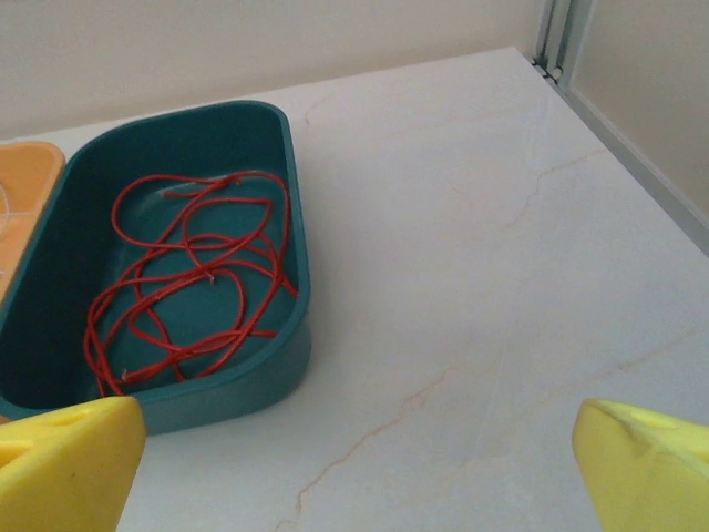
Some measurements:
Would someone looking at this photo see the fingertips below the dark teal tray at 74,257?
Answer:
yes
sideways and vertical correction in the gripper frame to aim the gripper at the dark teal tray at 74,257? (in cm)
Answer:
18.8 left, 5.2 down
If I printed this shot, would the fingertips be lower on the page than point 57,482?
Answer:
no
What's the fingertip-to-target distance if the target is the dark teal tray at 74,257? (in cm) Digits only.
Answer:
27.1
